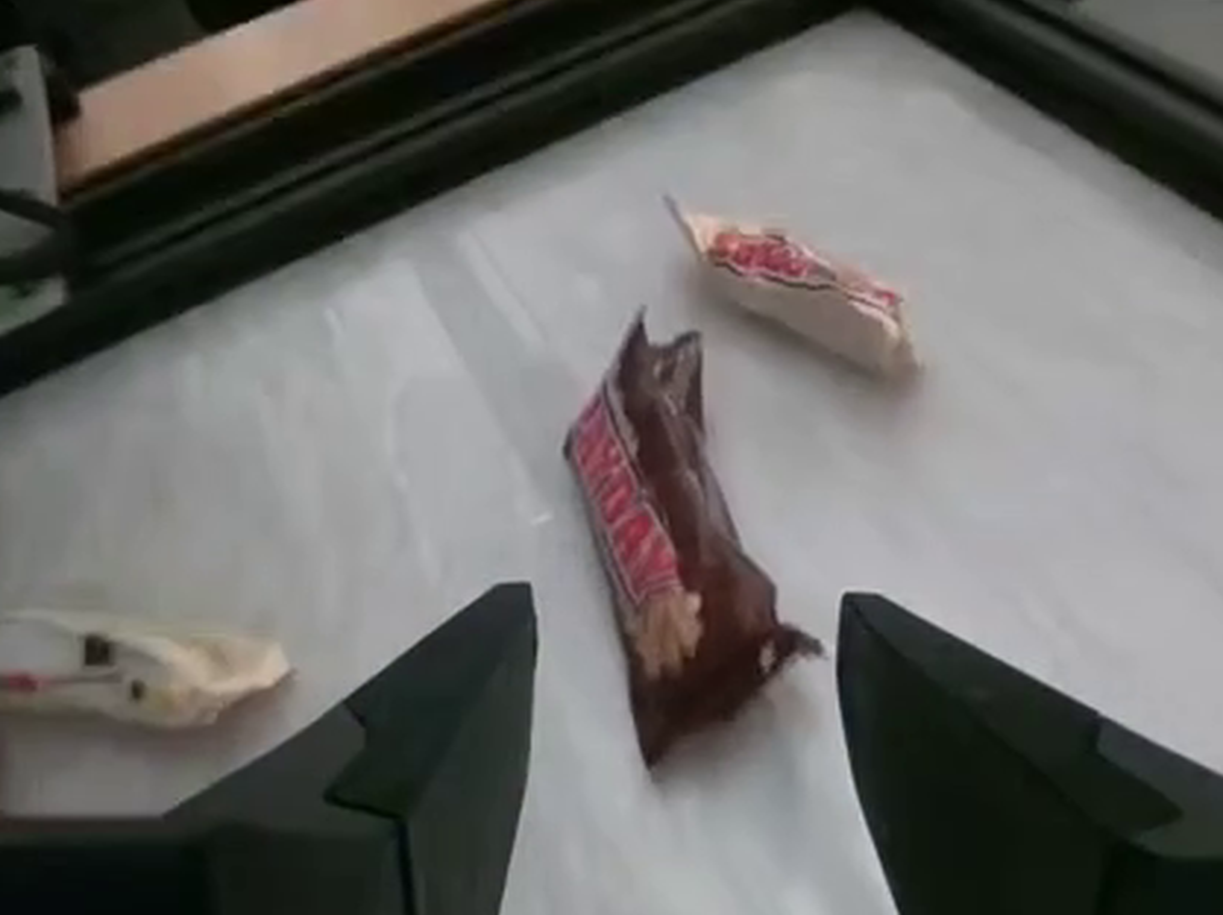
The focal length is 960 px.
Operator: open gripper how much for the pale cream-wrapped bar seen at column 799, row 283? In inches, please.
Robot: 0.7 in
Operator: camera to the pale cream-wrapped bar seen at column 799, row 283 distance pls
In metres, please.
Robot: 0.215 m
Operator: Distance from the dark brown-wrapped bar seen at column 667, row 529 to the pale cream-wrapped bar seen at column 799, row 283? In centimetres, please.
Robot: 7.6 cm
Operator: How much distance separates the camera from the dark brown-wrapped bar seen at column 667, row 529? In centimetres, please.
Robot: 17.1 cm
